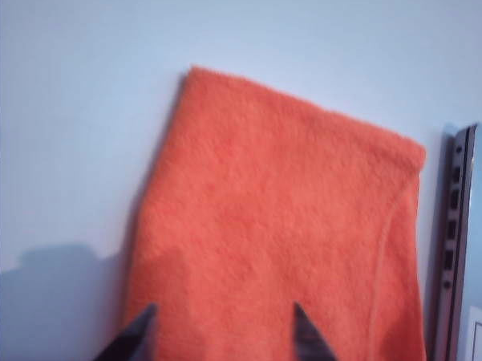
- If I nudge the laptop horizontally to increase its separation from the gripper, does it move left or right?
= right
- In a horizontally flipped copy of this photo, which side would the laptop be on compared with the rag, left or right?
= left
